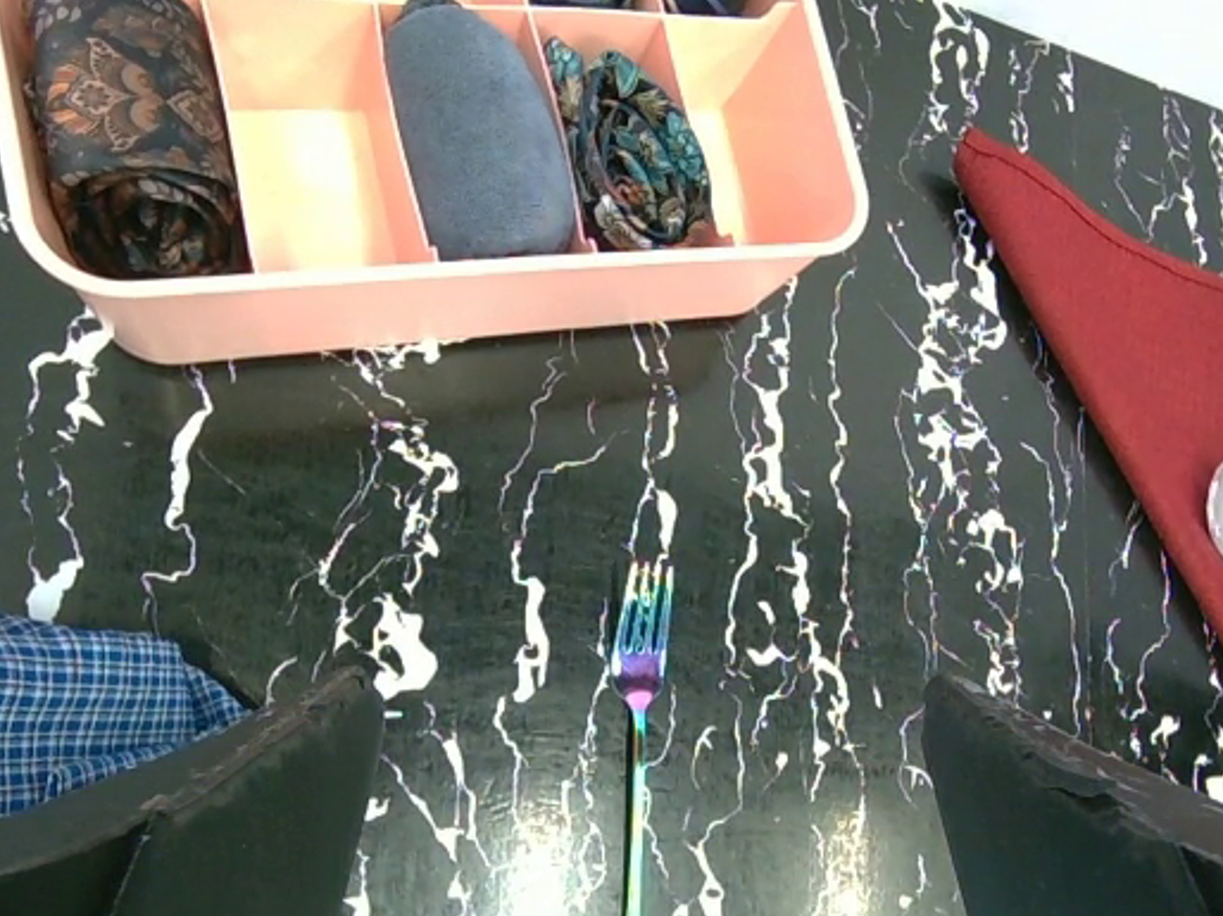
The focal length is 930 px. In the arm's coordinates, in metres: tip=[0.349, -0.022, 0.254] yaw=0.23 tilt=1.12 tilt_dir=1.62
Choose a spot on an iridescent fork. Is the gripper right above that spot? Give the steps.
Iridescent fork: at (636, 662)
Spot straight below the gripper: (451, 744)
Gap right in the picture ≈ 0.076 m
Gap up in the picture ≈ 0.037 m
Picture right, in the arm's axes = (cos(yaw), sin(yaw)) = (cos(0.23), sin(0.23)) = (0.974, 0.228)
Picture up, in the arm's axes = (-sin(yaw), cos(yaw)) = (-0.228, 0.974)
Move = gap right * picture right + gap up * picture up = 0.076 * (0.974, 0.228) + 0.037 * (-0.228, 0.974) = (0.066, 0.053) m
New position = tip + move = (0.349, -0.022) + (0.066, 0.053) = (0.415, 0.031) m
Distance to move = sqrt(0.066^2 + 0.053^2) = 0.085 m
Lined up (within 0.02 m)? 0.085 >= 0.02, so no
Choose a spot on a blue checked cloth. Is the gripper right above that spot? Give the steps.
Blue checked cloth: at (24, 710)
Spot straight below the gripper: (451, 744)
Gap right in the picture ≈ -0.128 m
Gap up in the picture ≈ 0.003 m
Picture right, in the arm's axes = (cos(yaw), sin(yaw)) = (cos(0.23), sin(0.23)) = (0.974, 0.228)
Picture up, in the arm's axes = (-sin(yaw), cos(yaw)) = (-0.228, 0.974)
Move = gap right * picture right + gap up * picture up = -0.128 * (0.974, 0.228) + 0.003 * (-0.228, 0.974) = (-0.125, -0.026) m
New position = tip + move = (0.349, -0.022) + (-0.125, -0.026) = (0.224, -0.048) m
Distance to move = sqrt((-0.125)^2 + (-0.026)^2) = 0.128 m
Lined up (within 0.02 m)? 0.128 >= 0.02, so no
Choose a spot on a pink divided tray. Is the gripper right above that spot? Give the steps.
Pink divided tray: at (346, 274)
Spot straight below the gripper: (451, 744)
Gap right in the picture ≈ -0.055 m
Gap up in the picture ≈ 0.150 m
Picture right, in the arm's axes = (cos(yaw), sin(yaw)) = (cos(0.23), sin(0.23)) = (0.974, 0.228)
Picture up, in the arm's axes = (-sin(yaw), cos(yaw)) = (-0.228, 0.974)
Move = gap right * picture right + gap up * picture up = -0.055 * (0.974, 0.228) + 0.150 * (-0.228, 0.974) = (-0.088, 0.134) m
New position = tip + move = (0.349, -0.022) + (-0.088, 0.134) = (0.261, 0.112) m
Distance to move = sqrt((-0.088)^2 + 0.134^2) = 0.160 m
Lined up (within 0.02 m)? 0.160 >= 0.02, so no
